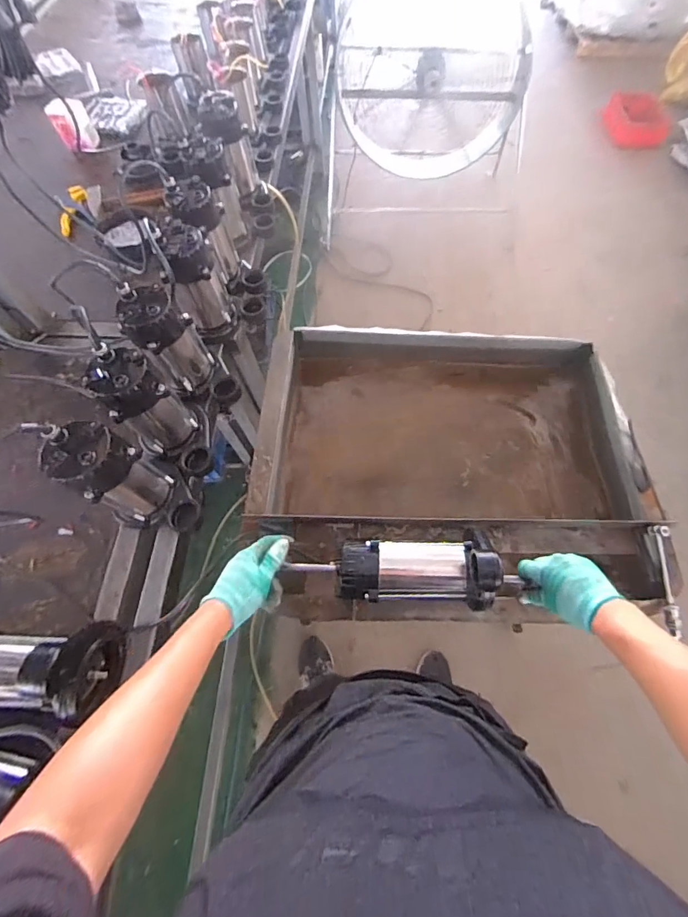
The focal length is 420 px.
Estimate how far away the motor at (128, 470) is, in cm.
64.6
